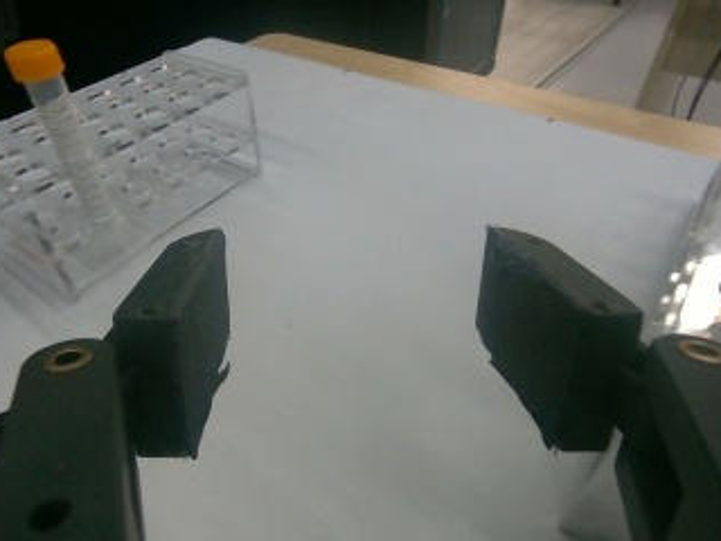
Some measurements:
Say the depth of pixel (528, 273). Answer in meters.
0.089 m

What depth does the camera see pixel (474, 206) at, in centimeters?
31.9 cm

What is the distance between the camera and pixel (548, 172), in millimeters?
348 mm

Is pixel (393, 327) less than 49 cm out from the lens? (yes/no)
yes

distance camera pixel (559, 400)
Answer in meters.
0.082 m

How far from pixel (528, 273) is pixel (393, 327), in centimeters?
16.0 cm

